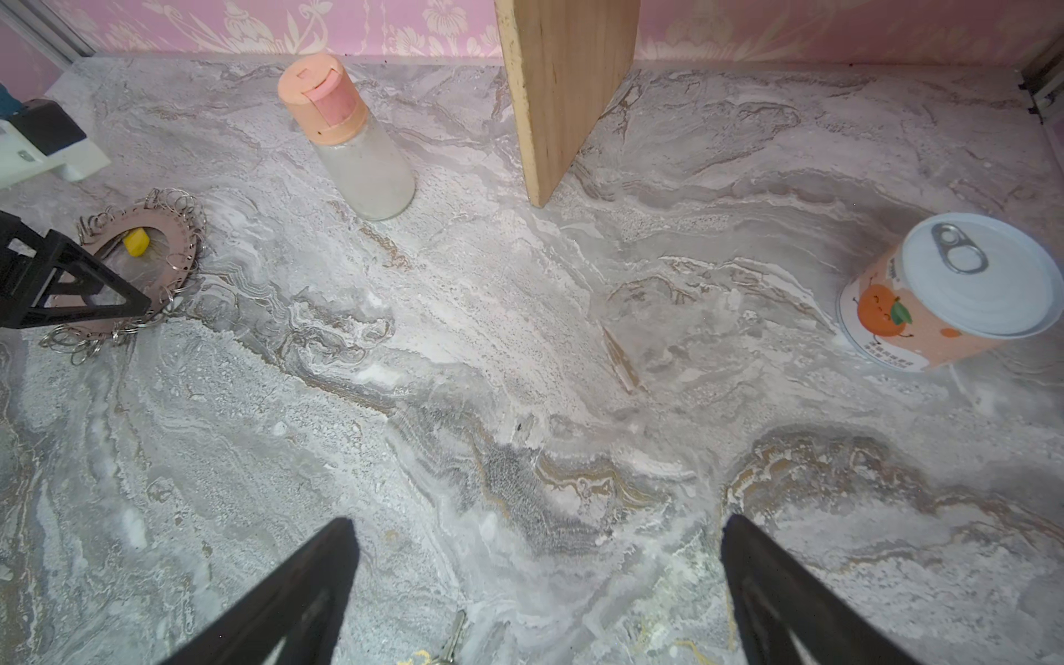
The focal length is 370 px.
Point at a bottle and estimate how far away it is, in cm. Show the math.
Pixel: (367, 167)
Edges: (319, 156), (375, 119)
Size in pixels = sqrt((375 - 319)^2 + (156 - 119)^2) = 67 px
True size: about 5.1 cm
Depth = focal length * true size / size in pixels = 370 * 5.1 / 67 = 28.2 cm
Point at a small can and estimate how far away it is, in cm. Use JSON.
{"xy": [966, 287], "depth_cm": 20.9}
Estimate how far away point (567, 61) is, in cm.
27.1
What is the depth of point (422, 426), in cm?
27.5
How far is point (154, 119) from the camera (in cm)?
45.4
